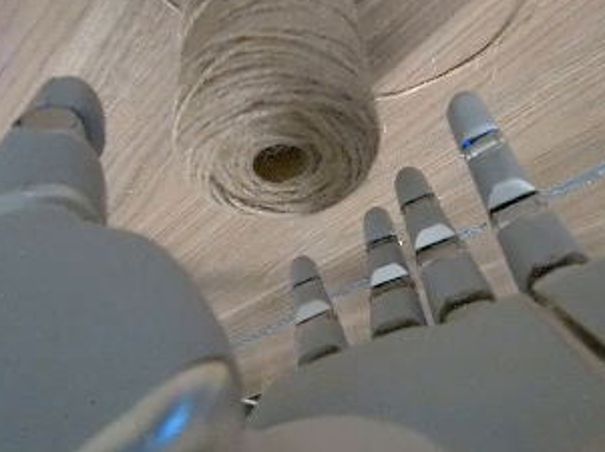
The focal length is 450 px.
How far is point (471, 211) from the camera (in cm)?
40.3
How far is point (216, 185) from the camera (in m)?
0.155
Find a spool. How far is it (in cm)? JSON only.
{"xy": [274, 107], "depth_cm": 12.9}
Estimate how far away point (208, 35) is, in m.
0.142
